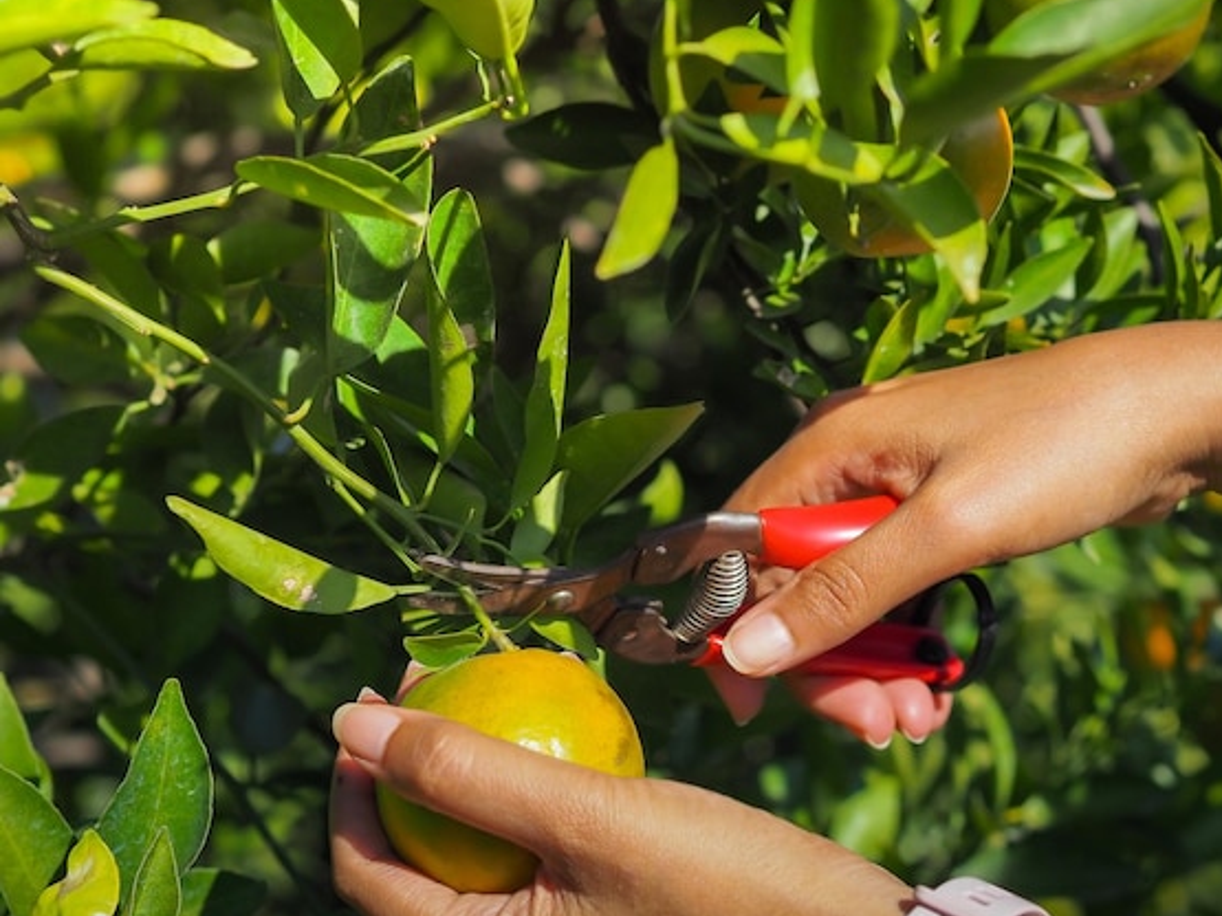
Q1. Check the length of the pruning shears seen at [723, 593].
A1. 15.5 centimeters

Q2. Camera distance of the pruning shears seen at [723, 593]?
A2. 68.9 centimeters

